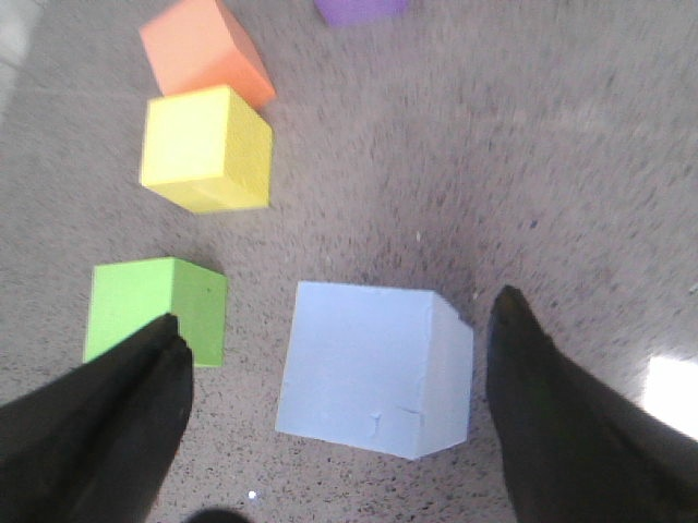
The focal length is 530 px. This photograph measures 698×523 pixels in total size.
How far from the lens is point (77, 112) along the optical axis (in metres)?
0.479

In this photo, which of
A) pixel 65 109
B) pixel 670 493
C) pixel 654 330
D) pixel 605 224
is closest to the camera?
pixel 670 493

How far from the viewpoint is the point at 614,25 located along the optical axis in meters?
0.330

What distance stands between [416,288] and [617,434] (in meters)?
0.256

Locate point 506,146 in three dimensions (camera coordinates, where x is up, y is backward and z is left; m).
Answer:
(0.056, -0.333, -0.097)

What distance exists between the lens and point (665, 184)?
0.970ft

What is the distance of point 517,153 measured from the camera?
1.081ft

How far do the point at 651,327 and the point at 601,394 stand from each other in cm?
23.3

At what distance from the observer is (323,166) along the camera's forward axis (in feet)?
1.231

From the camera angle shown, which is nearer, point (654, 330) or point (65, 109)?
point (654, 330)

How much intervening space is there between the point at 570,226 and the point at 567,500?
25.0cm

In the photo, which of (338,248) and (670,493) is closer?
(670,493)

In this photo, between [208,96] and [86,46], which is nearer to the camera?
[208,96]

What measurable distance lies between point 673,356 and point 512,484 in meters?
0.221

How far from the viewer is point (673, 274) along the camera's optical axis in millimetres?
283

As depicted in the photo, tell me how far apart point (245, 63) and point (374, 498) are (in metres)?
0.286

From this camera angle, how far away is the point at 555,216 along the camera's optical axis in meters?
0.311

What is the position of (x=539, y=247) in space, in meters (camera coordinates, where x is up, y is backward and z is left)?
(-0.006, -0.310, -0.109)

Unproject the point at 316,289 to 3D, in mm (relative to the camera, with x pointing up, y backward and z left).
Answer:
(-21, -220, 14)

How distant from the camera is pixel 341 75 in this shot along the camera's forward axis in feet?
1.280

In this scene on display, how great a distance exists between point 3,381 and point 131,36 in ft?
1.013

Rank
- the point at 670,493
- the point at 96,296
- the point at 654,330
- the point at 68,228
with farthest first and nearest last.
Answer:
the point at 68,228 > the point at 96,296 > the point at 654,330 > the point at 670,493

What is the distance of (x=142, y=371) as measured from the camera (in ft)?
0.294
